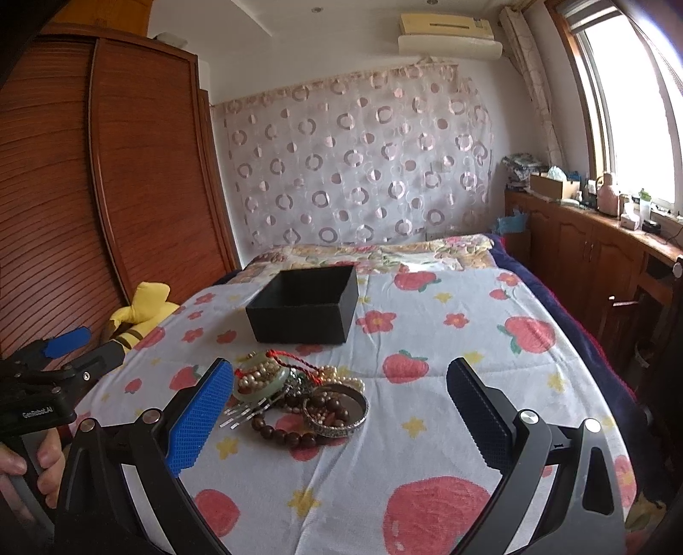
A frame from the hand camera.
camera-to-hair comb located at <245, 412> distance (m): 0.23
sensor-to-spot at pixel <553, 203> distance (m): 1.16
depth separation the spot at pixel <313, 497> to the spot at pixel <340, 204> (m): 1.97
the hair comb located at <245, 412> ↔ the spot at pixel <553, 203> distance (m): 1.81
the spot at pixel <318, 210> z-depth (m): 2.16
